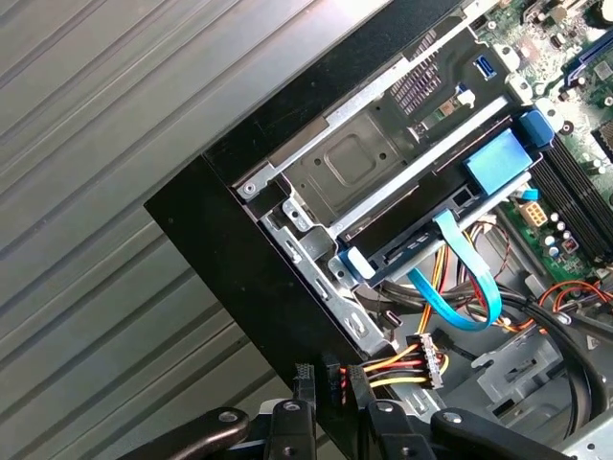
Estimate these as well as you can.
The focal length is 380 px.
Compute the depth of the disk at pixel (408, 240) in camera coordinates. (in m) 0.185m
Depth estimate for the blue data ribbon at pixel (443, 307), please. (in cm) 22.2cm
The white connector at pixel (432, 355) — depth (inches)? 6.7in
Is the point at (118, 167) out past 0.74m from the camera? No
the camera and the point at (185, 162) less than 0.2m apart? No
